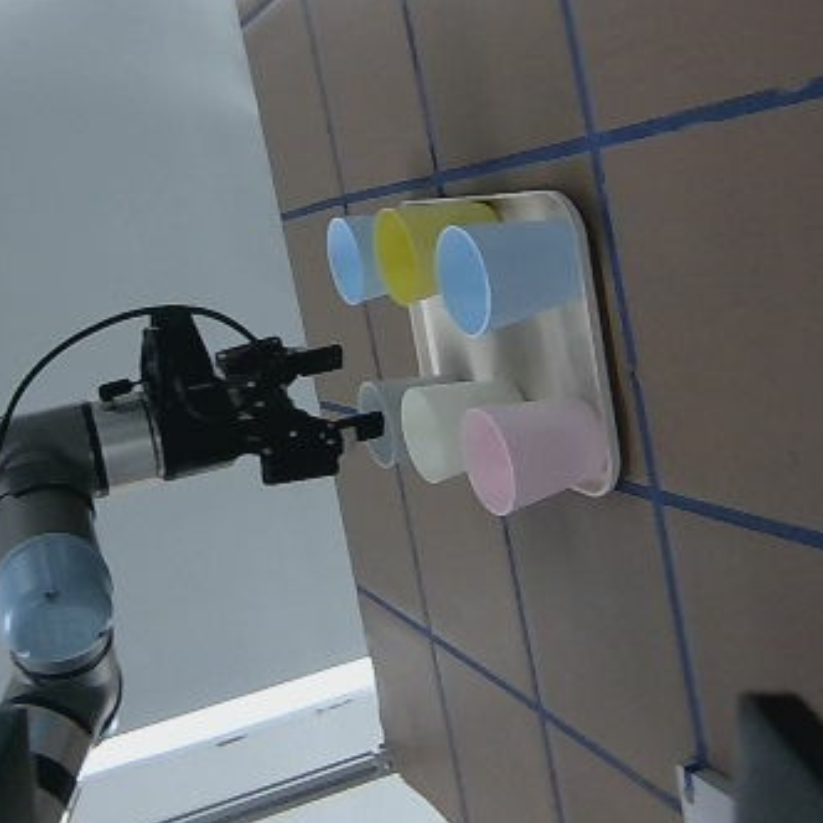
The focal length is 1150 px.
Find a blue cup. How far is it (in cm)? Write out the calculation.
Pixel: (504, 273)
Edge pixels: (440, 282), (581, 274)
Span in pixels = √((581 - 440)² + (282 - 274)²) = 141 px
Actual span ≈ 9.8 cm
Distance = focal length × actual span / span in pixels = 1150 × 9.8 / 141 = 79.9 cm
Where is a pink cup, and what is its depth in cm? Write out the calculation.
Pixel: (526, 449)
Edge pixels: (466, 467), (606, 432)
Span in pixels = √((606 - 466)² + (467 - 432)²) = 144 px
Actual span ≈ 10.0 cm
Distance = focal length × actual span / span in pixels = 1150 × 10.0 / 144 = 79.9 cm
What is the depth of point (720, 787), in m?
0.759
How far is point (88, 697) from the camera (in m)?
0.808
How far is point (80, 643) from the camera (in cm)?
74.7
